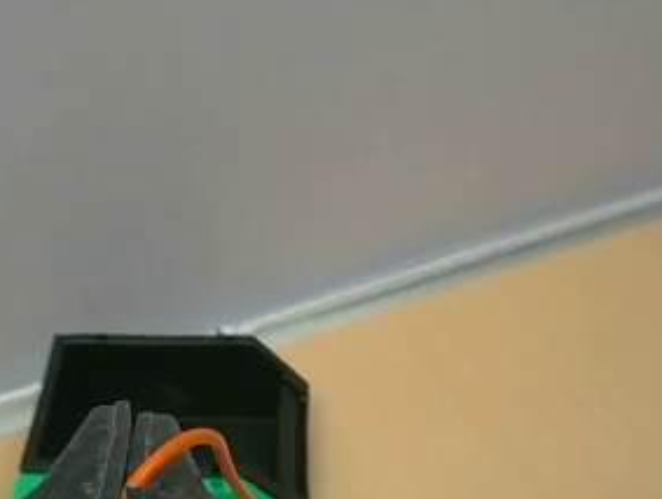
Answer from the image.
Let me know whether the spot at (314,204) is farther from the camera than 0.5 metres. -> Yes
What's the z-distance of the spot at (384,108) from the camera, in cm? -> About 68.4 centimetres
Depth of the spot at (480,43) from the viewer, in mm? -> About 690 millimetres
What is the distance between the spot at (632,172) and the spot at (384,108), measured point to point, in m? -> About 0.294 metres
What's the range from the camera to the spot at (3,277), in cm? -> About 61.0 centimetres
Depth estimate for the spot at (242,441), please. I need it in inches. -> About 25.7 inches
